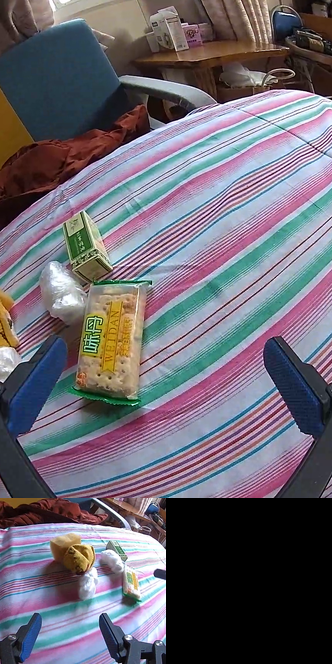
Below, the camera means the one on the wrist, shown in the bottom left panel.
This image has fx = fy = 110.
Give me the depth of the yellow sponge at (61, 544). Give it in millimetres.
It's roughly 217 mm from the lens.
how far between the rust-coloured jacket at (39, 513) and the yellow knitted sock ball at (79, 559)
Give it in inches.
The distance is about 13.6 in.
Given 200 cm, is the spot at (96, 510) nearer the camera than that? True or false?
true
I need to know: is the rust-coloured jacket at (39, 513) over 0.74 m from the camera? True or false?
false
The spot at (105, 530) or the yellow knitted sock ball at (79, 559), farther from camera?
Looks like the spot at (105, 530).
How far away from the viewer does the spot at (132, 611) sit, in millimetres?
I'd estimate 241 mm.
